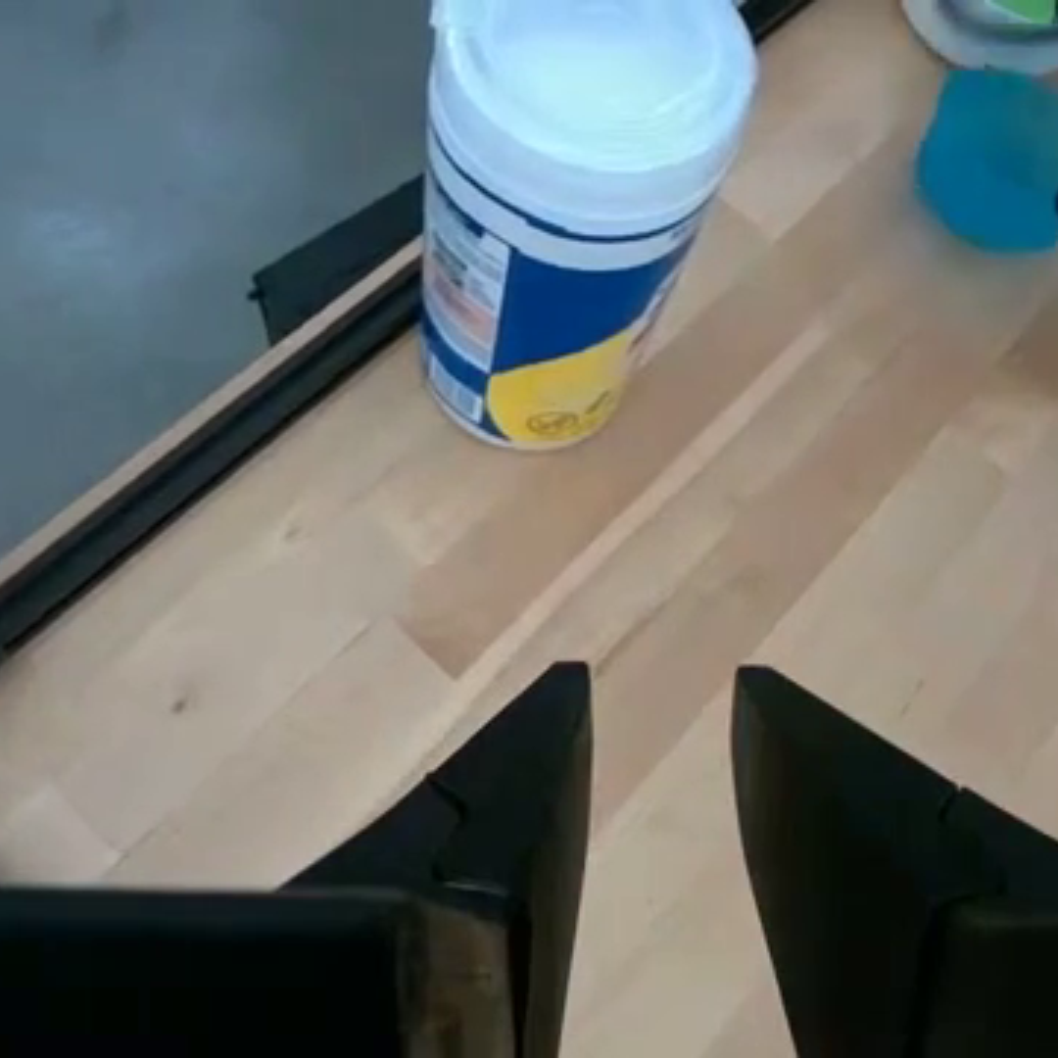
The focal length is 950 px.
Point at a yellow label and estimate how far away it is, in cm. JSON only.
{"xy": [556, 395], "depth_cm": 42.3}
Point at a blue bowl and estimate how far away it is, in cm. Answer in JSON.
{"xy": [1009, 121], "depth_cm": 57.2}
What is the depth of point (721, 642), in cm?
46.8
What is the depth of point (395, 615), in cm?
44.5
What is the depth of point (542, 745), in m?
0.08
